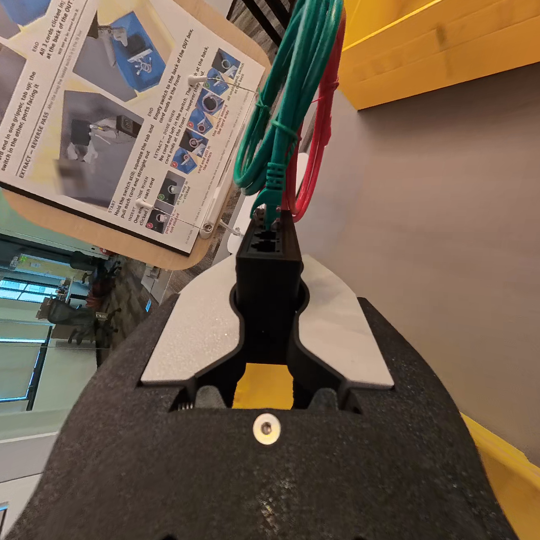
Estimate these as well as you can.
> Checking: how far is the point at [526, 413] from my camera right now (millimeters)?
167mm, roughly.
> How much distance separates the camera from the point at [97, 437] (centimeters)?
Approximately 5.1cm.
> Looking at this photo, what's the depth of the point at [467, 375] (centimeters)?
About 19.4cm from the camera.
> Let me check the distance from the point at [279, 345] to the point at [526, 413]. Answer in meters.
My estimate is 0.211m.
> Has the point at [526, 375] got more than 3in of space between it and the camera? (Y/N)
Y
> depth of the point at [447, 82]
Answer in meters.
0.269m, roughly.
